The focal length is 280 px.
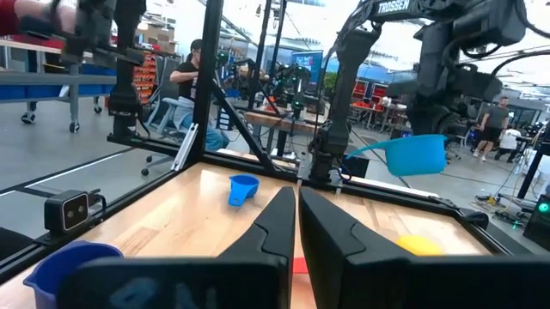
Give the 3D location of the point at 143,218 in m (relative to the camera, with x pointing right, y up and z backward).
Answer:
(-0.223, -0.112, -0.471)

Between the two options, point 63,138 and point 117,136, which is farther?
point 63,138

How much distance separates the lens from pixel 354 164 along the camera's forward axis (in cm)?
237.2

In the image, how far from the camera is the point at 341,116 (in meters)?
0.728

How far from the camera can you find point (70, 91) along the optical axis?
340.7cm

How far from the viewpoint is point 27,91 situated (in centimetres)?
293.4

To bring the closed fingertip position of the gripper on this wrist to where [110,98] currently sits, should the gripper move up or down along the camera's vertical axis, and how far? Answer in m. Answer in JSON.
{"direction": "up", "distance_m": 0.170}

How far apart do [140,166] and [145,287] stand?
10.211ft

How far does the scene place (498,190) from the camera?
12.884ft

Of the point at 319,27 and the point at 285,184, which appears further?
the point at 319,27

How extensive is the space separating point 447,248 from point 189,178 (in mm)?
585

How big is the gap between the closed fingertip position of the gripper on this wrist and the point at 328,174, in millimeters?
687

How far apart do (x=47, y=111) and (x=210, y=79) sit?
15.858 feet

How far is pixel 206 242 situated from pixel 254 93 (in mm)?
2060

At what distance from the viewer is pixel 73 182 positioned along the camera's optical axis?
7.396 feet

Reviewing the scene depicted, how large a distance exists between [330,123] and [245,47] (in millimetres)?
3500

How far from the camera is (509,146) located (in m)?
4.615

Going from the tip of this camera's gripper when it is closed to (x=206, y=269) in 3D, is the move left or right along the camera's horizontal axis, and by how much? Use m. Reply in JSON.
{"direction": "left", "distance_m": 0.019}

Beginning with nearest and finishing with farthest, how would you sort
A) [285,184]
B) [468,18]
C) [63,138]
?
[468,18] < [285,184] < [63,138]

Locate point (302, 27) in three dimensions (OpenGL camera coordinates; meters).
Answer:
(0.420, 1.874, -4.188)

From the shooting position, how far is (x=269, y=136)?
2.248 meters

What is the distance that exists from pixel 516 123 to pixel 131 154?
18.896 feet

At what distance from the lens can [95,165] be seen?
265.3cm

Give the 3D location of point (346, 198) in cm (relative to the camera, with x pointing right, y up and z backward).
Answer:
(18.8, -12.1, -73.3)

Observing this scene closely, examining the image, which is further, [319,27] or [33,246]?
[319,27]

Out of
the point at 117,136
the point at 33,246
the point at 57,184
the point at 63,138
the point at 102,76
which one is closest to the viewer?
the point at 33,246

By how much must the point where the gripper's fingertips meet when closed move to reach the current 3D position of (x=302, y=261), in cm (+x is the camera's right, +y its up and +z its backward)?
(2.8, -13.7, -28.9)
